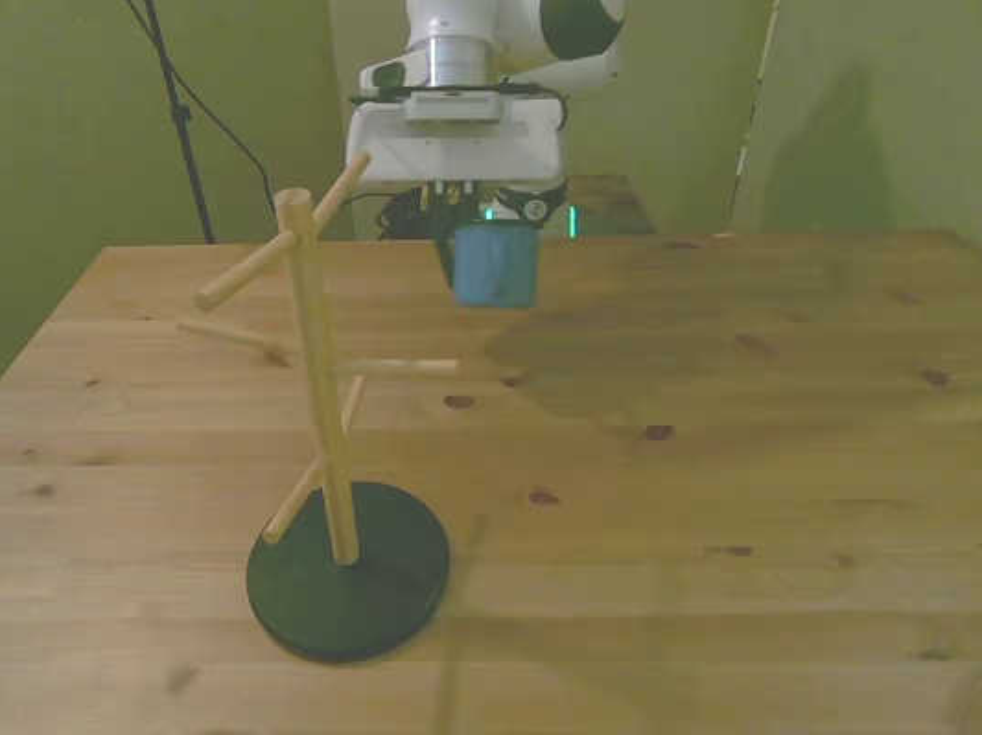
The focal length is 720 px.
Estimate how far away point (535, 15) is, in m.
0.699
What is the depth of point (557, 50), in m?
0.707
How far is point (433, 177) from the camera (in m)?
0.677
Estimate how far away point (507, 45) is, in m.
0.724
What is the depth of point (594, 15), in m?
0.687
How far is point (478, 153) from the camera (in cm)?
67.1
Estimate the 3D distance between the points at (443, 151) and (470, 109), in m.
0.047
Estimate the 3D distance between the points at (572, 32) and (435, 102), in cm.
15.1
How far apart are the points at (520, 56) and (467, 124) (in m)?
0.112
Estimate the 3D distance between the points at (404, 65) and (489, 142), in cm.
10.5
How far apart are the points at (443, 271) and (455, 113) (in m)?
0.148
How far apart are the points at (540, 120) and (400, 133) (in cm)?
13.0
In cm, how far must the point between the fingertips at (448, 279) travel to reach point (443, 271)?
1.4
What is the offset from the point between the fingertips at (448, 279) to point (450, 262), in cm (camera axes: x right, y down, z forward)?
0.1, -1.5, -1.0
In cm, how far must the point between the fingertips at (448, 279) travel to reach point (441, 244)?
3.4
